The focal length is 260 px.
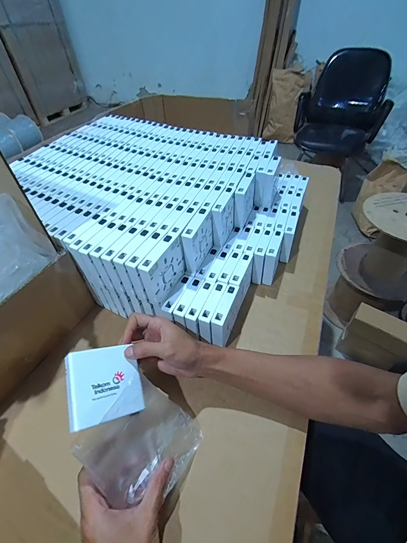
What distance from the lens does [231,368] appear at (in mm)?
367

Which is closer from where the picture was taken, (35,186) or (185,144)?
(35,186)

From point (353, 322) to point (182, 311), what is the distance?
35.57 inches

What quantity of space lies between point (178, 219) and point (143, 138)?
0.395 m

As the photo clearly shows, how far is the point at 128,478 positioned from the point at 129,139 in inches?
28.59

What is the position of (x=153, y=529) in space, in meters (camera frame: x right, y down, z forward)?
(-0.052, 0.271, 0.270)

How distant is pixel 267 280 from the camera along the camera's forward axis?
54.8 cm

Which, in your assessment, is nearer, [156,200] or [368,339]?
[156,200]

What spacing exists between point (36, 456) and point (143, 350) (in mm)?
217

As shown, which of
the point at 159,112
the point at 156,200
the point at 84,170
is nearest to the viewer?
the point at 156,200

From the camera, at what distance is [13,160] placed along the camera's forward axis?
2.000 ft

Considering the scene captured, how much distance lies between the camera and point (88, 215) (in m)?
0.459

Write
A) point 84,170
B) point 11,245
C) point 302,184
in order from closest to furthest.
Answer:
point 11,245 → point 84,170 → point 302,184

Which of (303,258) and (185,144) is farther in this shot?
(185,144)

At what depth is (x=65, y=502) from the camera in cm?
32.3

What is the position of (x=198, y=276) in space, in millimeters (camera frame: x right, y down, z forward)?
(-9, 10, 469)

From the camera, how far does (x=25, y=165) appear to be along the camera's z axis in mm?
592

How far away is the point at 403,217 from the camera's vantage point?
96.6cm

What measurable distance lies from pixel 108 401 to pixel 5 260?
0.881 feet

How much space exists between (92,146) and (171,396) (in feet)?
2.073

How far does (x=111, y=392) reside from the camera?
0.316 meters

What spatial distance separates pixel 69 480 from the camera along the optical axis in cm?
34.1

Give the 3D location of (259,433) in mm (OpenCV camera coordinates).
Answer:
(80, 230, 365)
